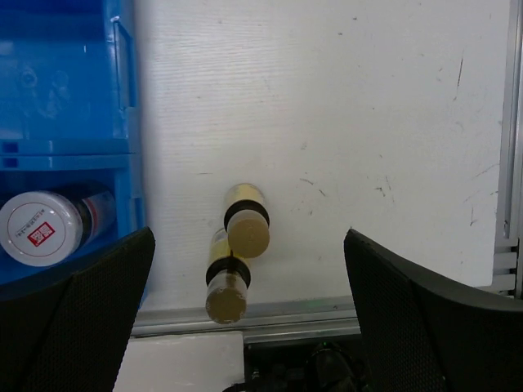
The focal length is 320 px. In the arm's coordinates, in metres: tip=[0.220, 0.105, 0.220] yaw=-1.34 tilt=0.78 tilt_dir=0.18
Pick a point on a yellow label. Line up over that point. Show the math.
Yellow label: pixel (243, 192)
Spot straight below the gripper: (247, 214)
Offset right in the image ≈ -0.002 m
Offset up in the image ≈ 0.008 m
Image right, in the arm's axes = (cos(yaw), sin(yaw)) = (cos(-1.34), sin(-1.34)) = (0.229, -0.973)
Image up, in the arm's axes = (-sin(yaw), cos(yaw)) = (0.973, 0.229)
Move = offset right × image right + offset up × image up = -0.002 × (0.229, -0.973) + 0.008 × (0.973, 0.229) = (0.007, 0.004) m
New position = tip + move = (0.220, 0.105) + (0.007, 0.004) = (0.227, 0.109) m
Distance to move = √(0.007² + 0.004²) = 0.008 m
Lined up to begin with (within 0.02 m)? 0.008 < 0.02, so yes
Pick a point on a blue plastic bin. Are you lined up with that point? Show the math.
Blue plastic bin: pixel (69, 94)
Spot straight below the gripper: (247, 214)
Offset right in the image ≈ -0.183 m
Offset up in the image ≈ 0.104 m
Image right, in the arm's axes = (cos(yaw), sin(yaw)) = (cos(-1.34), sin(-1.34)) = (0.229, -0.973)
Image up, in the arm's axes = (-sin(yaw), cos(yaw)) = (0.973, 0.229)
Move = offset right × image right + offset up × image up = -0.183 × (0.229, -0.973) + 0.104 × (0.973, 0.229) = (0.059, 0.202) m
New position = tip + move = (0.220, 0.105) + (0.059, 0.202) = (0.279, 0.307) m
Distance to move = √(0.059² + 0.202²) = 0.210 m
Lined up (within 0.02 m)? 0.210 ≥ 0.02, so no
